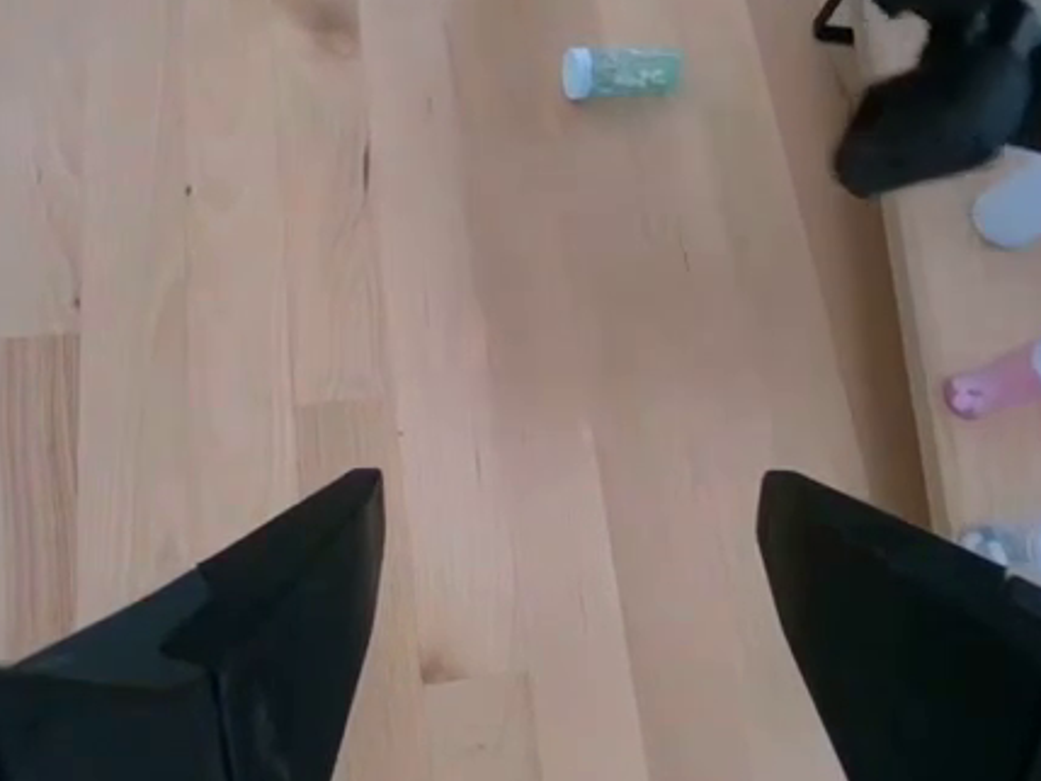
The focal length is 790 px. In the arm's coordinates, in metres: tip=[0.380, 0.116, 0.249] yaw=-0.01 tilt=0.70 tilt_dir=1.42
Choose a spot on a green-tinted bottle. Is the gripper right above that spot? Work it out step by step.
Green-tinted bottle: pixel (622, 71)
Spot straight below the gripper: (456, 604)
Gap right in the image ≈ 0.082 m
Gap up in the image ≈ 0.285 m
Image right, in the arm's axes = (cos(yaw), sin(yaw)) = (cos(-0.01), sin(-0.01)) = (1.000, -0.010)
Image up, in the arm's axes = (-sin(yaw), cos(yaw)) = (0.010, 1.000)
Move = gap right · image right + gap up · image up = 0.082 · (1.000, -0.010) + 0.285 · (0.010, 1.000) = (0.085, 0.284) m
Goal = tip + move = (0.380, 0.116) + (0.085, 0.284) = (0.465, 0.400) m
Length of the move = √(0.085² + 0.284²) = 0.296 m
Lined up (within 0.02 m)? 0.296 ≥ 0.02, so no
